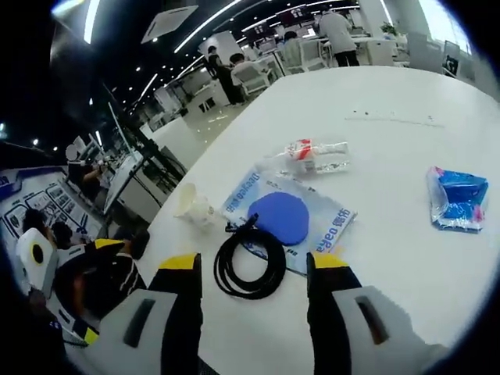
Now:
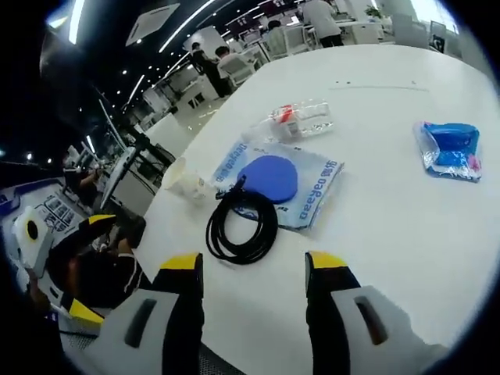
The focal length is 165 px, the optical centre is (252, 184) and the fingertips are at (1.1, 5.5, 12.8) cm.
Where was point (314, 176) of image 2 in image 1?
[326, 223]
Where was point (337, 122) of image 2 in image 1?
[352, 159]
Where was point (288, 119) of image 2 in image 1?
[306, 157]
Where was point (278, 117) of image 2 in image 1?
[295, 153]
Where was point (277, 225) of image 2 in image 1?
[285, 267]
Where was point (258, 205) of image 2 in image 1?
[267, 244]
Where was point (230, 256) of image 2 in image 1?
[237, 291]
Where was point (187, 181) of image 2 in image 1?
[197, 210]
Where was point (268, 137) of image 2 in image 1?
[282, 170]
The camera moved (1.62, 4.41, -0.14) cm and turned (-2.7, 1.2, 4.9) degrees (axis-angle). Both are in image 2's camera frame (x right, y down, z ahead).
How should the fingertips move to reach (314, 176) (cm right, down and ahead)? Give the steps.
Match in image 1: (326, 223)
Lens distortion: too large to triangulate
Depth ≈ 20.3 cm
Right of the camera ≈ 8.0 cm
Down from the camera ≈ -0.9 cm
Offset = (right, down, depth) − fingertips = (8.0, -0.9, 20.3) − (1.1, 5.5, 12.8) = (6.9, -6.4, 7.5) cm
Between the fingers? no
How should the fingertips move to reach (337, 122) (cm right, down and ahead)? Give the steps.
Match in image 1: (352, 159)
Lens distortion: too large to triangulate
Depth ≈ 25.6 cm
Right of the camera ≈ 15.3 cm
Down from the camera ≈ -11.2 cm
Offset = (right, down, depth) − fingertips = (15.3, -11.2, 25.6) − (1.1, 5.5, 12.8) = (14.2, -16.7, 12.8) cm
Between the fingers? no
